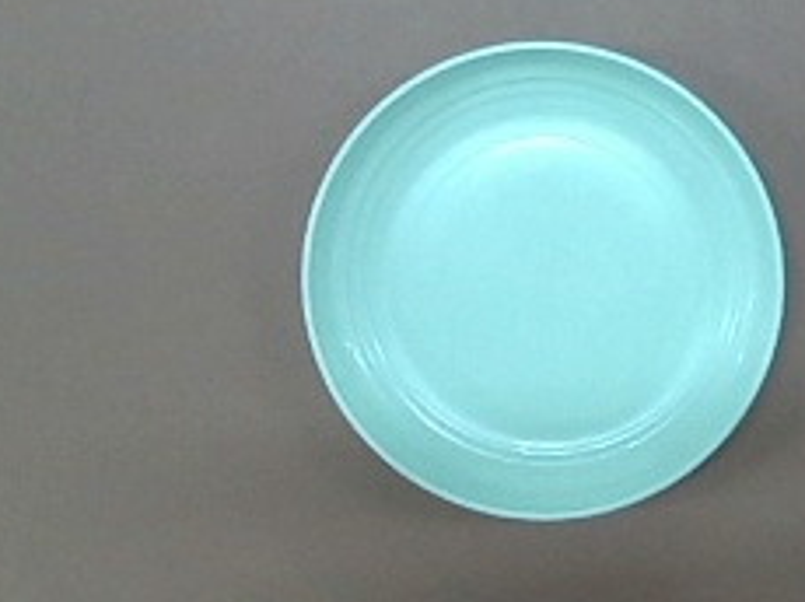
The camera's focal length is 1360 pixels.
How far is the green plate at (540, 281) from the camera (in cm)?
55.8
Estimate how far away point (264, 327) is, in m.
0.586
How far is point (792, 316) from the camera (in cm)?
58.0
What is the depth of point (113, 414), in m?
0.592
